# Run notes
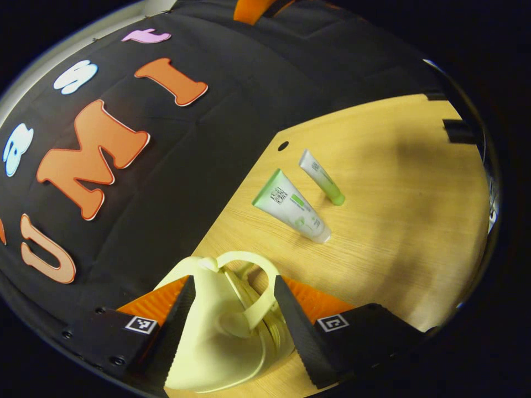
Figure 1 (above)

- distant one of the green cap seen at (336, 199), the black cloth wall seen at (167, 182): black cloth wall
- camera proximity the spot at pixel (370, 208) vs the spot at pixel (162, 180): spot at pixel (370, 208)
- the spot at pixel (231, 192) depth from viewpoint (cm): 70.4
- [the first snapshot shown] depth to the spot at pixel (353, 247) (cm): 22.8
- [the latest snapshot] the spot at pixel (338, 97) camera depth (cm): 52.6
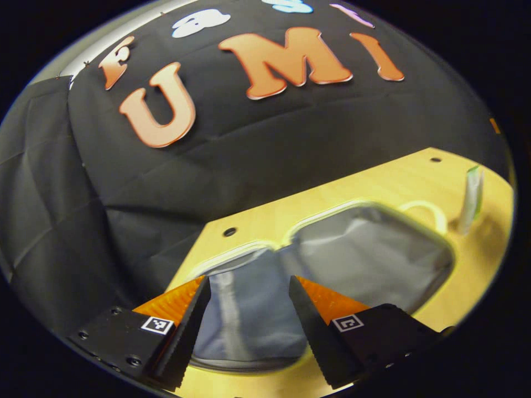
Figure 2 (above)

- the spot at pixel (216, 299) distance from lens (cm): 27.4
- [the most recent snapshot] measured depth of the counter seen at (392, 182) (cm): 48.6
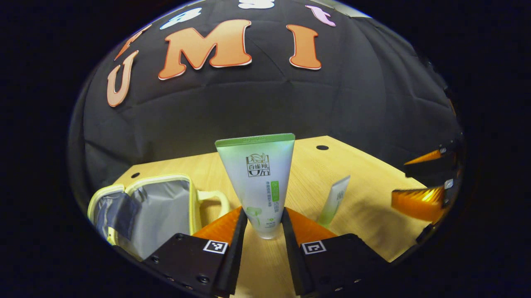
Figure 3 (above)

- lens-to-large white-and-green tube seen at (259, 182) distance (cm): 8.8
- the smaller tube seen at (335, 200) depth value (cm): 14.9
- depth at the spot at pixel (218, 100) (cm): 45.6
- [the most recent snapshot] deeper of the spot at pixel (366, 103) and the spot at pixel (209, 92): spot at pixel (366, 103)
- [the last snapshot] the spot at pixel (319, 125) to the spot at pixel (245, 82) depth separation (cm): 15.0
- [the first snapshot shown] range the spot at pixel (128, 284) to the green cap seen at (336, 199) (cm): 80.7
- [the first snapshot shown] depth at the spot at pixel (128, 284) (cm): 48.1
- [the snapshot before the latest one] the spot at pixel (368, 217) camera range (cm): 35.1
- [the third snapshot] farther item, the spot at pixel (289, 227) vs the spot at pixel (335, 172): spot at pixel (335, 172)
